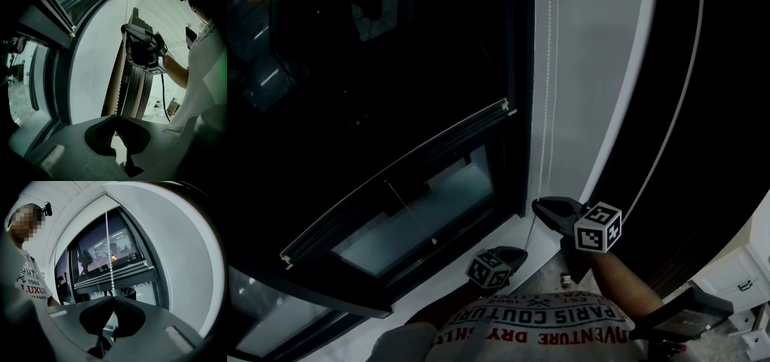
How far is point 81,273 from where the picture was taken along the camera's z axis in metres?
0.547

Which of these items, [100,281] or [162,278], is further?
[100,281]

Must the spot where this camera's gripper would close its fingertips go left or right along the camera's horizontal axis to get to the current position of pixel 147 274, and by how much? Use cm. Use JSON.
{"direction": "right", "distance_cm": 21.2}

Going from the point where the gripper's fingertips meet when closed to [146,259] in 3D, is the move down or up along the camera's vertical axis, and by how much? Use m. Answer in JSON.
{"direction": "up", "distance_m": 0.119}

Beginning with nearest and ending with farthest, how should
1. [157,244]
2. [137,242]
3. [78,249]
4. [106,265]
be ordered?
[157,244], [137,242], [106,265], [78,249]

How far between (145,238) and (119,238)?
20.1 centimetres

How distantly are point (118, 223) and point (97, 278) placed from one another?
53.8 cm

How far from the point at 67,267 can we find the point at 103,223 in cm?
71.9

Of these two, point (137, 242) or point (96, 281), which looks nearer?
point (137, 242)

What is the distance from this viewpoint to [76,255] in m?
0.603

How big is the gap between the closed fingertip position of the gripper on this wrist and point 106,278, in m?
0.301

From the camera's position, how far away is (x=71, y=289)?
0.559m

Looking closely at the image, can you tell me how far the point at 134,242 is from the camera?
34.0 cm

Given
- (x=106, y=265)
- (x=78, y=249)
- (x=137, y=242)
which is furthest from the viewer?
(x=78, y=249)

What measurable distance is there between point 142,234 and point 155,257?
16.5cm

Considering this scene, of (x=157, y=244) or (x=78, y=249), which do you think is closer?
(x=157, y=244)

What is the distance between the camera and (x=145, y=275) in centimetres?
30.6

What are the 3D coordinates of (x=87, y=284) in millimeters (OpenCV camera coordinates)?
(-255, 136, 474)

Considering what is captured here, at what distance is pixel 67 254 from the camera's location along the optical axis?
2.056 feet

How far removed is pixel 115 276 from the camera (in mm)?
371

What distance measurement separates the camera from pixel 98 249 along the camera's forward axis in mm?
466

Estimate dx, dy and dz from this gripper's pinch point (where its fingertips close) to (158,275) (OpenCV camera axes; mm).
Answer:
(261, -26, 153)

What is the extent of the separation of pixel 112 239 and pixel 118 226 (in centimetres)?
13.9

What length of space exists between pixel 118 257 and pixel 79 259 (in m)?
0.498

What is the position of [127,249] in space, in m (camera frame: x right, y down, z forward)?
(0.093, -0.147, 0.363)

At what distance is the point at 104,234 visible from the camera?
45.3cm

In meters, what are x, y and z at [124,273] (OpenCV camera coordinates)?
(0.067, 0.021, 0.349)
